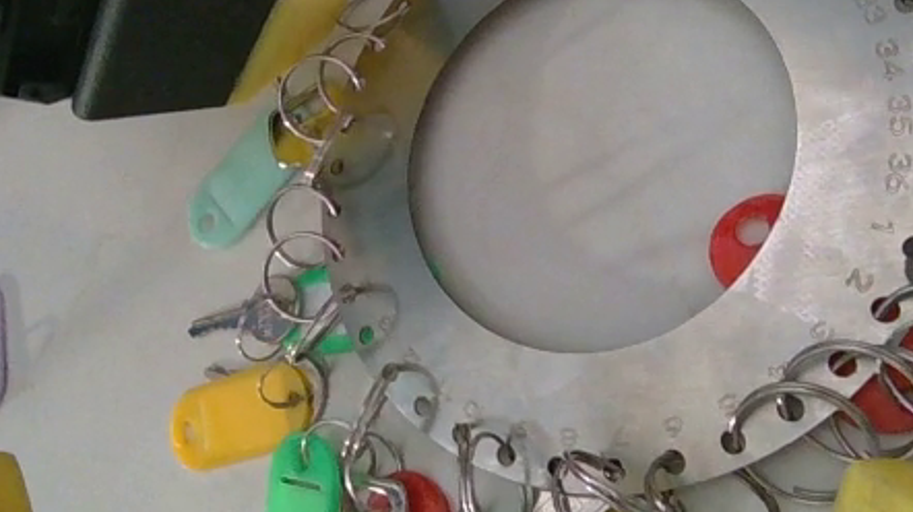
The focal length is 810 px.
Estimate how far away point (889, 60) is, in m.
0.152
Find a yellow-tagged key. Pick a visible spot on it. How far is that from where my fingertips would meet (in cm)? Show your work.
Where the fingertips would meet: at (429, 494), depth ≈ 9.4 cm
Yellow-tagged key: at (230, 420), depth ≈ 20.9 cm
Ahead = object depth − fingertip depth = 20.9 − 9.4 = 11.5 cm
Right of the fingertips ≈ -5.0 cm
Down from the fingertips ≈ 2.2 cm
Distance = √(ahead² + right² + down²) = √(11.5² + (-5.0)² + 2.2²) = 12.7 cm
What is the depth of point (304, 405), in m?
0.200
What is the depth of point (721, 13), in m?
0.172
